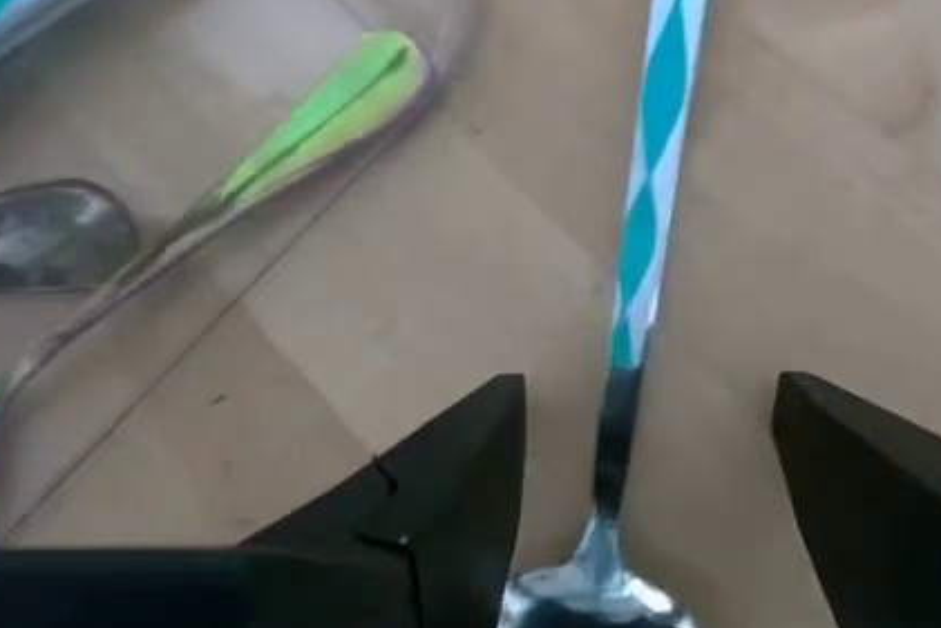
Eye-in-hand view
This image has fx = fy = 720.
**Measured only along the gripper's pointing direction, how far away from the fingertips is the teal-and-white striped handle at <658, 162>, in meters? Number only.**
0.020

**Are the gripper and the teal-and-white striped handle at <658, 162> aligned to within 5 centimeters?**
yep

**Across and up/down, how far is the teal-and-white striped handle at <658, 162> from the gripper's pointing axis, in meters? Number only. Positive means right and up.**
[0.002, 0.032]

